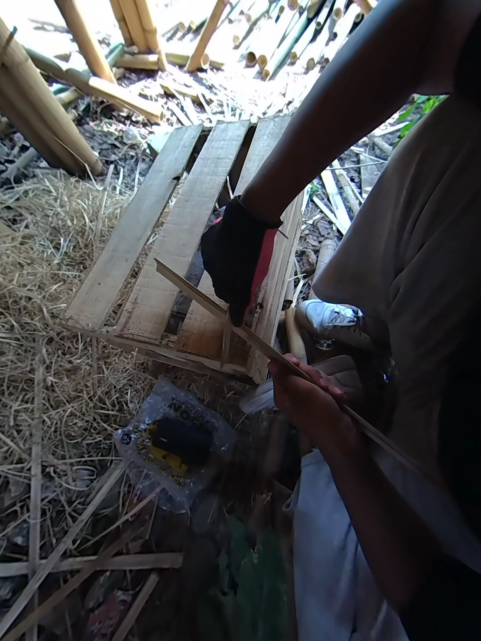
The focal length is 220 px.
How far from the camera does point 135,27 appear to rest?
127.4cm

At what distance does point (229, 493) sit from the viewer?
564mm

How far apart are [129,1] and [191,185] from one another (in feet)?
5.505

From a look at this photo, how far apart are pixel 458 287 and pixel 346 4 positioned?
232.7 centimetres

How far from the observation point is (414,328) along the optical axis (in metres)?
0.330

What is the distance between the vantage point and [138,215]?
1.553ft

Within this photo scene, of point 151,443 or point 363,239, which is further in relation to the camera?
point 151,443

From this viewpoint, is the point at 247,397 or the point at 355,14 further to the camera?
the point at 355,14

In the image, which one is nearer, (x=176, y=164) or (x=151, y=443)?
(x=176, y=164)

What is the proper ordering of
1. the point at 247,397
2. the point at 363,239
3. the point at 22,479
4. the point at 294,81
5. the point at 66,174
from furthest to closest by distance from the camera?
1. the point at 294,81
2. the point at 66,174
3. the point at 22,479
4. the point at 247,397
5. the point at 363,239

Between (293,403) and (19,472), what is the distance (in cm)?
81.7

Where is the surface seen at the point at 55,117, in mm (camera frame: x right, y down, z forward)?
(-732, -801, 863)

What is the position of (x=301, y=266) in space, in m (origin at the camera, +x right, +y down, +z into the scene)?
(0.228, -0.202, 0.820)

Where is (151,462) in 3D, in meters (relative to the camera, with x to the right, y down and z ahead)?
(-0.237, 0.381, 0.583)

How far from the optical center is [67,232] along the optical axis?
2.616ft

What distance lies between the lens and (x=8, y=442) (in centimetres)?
63.2

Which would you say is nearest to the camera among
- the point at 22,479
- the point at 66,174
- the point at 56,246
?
the point at 22,479

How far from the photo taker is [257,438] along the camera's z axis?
2.012ft

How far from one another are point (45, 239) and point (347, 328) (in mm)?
1078

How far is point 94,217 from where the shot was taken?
2.641ft

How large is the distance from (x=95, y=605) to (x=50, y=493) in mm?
278

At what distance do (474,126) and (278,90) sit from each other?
1652 millimetres

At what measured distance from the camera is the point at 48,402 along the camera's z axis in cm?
65.1
